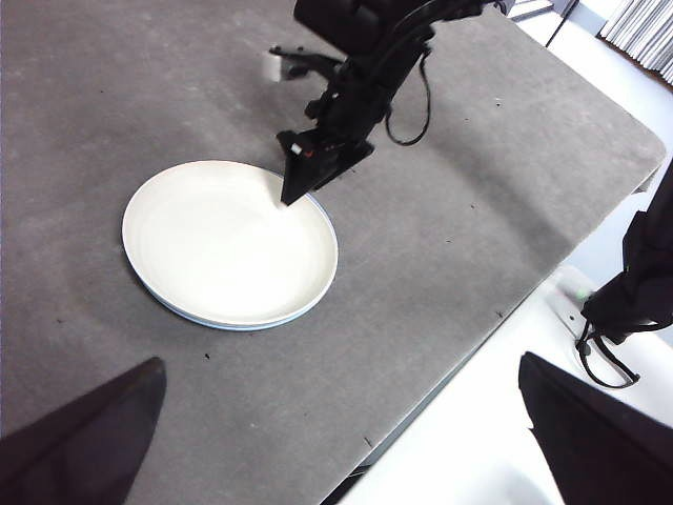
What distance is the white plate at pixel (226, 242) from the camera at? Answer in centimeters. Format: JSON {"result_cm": 48.7}
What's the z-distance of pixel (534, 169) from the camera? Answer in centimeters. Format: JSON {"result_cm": 72.2}
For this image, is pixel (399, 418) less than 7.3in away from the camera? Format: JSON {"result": false}
